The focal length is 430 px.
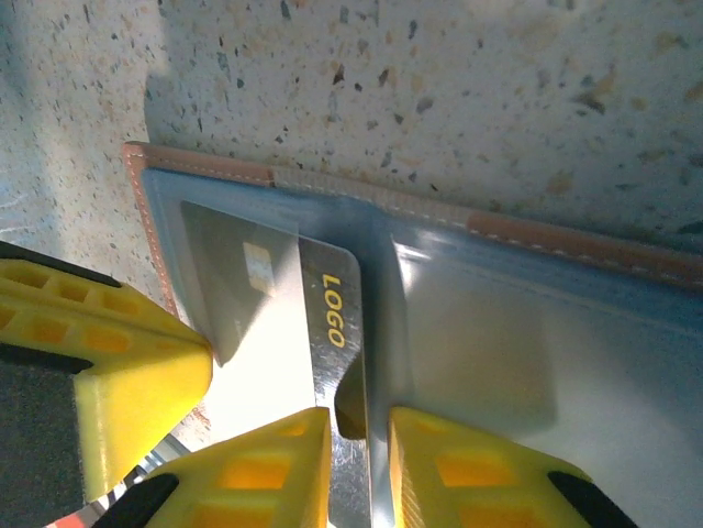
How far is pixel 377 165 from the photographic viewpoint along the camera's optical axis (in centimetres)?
7.5

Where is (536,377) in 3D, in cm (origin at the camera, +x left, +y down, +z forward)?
(-2.9, 1.7, 6.8)

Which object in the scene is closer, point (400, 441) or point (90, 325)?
point (400, 441)

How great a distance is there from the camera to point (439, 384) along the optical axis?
0.265 ft

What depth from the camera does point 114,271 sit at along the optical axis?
17.6 cm

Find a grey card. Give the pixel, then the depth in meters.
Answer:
[276,298], 0.098 meters

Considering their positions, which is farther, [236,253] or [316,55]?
[236,253]

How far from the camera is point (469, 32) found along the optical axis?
5.8 centimetres

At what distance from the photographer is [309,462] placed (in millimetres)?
67

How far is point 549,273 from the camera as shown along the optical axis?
61mm

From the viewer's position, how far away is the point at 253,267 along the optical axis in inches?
3.91

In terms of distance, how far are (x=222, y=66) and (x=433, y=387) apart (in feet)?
0.256

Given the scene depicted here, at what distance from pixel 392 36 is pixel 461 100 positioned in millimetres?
15

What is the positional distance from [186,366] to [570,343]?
0.301 ft

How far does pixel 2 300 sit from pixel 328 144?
0.082 metres

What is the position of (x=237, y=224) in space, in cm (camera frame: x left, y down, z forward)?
(2.6, -1.0, 9.7)

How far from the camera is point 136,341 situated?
0.349 ft
